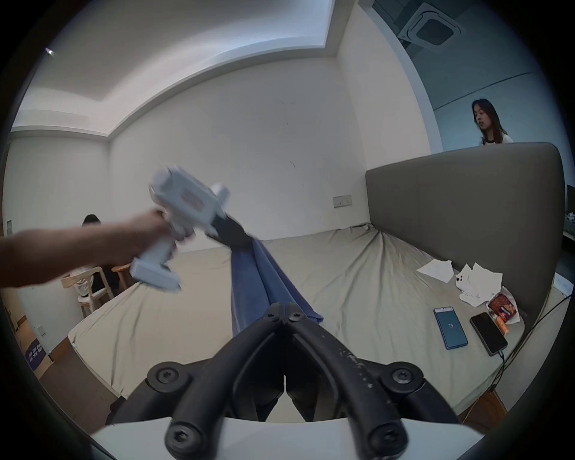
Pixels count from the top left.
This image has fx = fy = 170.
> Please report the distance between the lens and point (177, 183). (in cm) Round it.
19 centimetres from the camera.
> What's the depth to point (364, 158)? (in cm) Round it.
Approximately 138 centimetres.
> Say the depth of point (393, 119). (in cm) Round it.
Roughly 80 centimetres from the viewpoint.
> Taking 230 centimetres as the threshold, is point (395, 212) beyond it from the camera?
No
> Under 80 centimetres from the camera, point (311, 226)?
No
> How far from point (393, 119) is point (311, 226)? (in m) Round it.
Straight line: 1.10 metres.
